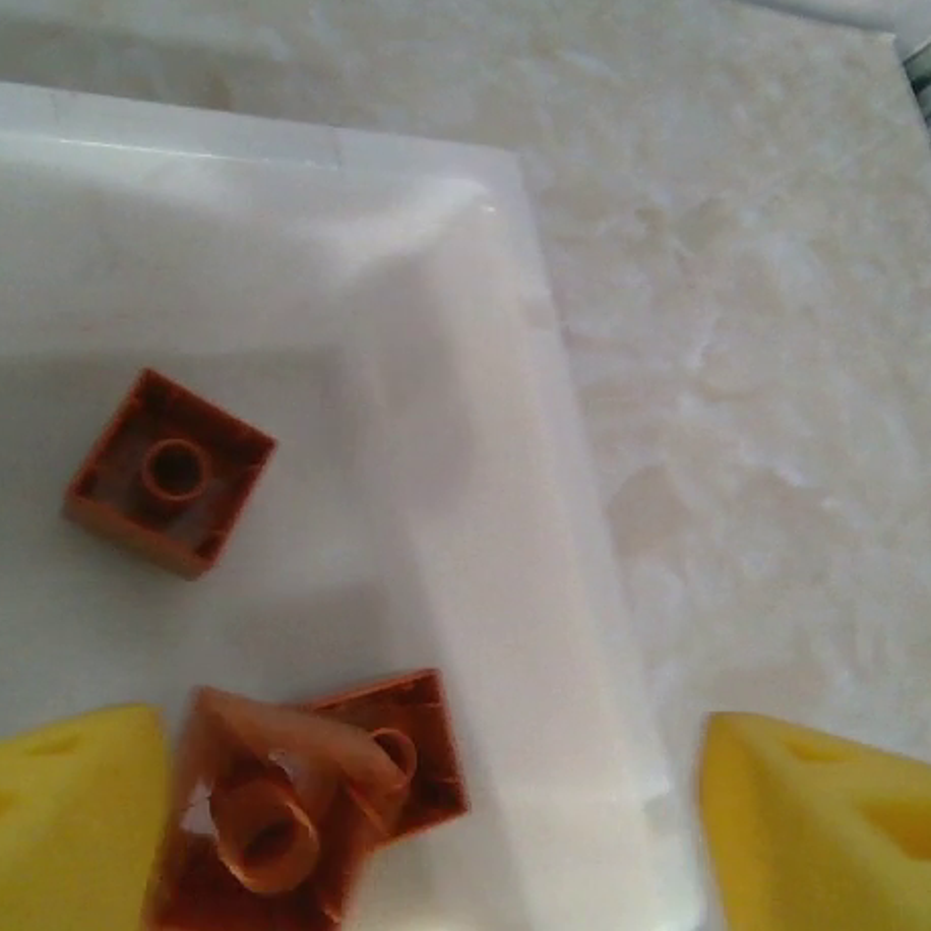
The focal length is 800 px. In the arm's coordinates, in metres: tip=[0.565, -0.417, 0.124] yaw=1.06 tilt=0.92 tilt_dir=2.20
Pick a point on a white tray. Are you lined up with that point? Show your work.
White tray: pixel (7, 249)
Where the gripper would land if it went straight down: (260, 748)
Gap right in the picture ≈ -0.056 m
Gap up in the picture ≈ 0.077 m
Picture right, in the arm's axes = (cos(yaw), sin(yaw)) = (cos(1.06), sin(1.06)) = (0.489, 0.872)
Picture up, in the arm's axes = (-sin(yaw), cos(yaw)) = (-0.872, 0.489)
Move = gap right * picture right + gap up * picture up = -0.056 * (0.489, 0.872) + 0.077 * (-0.872, 0.489) = (-0.095, -0.011) m
Target = tip + move = (0.565, -0.417) + (-0.095, -0.011) = (0.470, -0.428) m
Length of the move = sqrt((-0.095)^2 + (-0.011)^2) = 0.096 m
Lined up (within 0.02 m)? 0.096 >= 0.02, so no
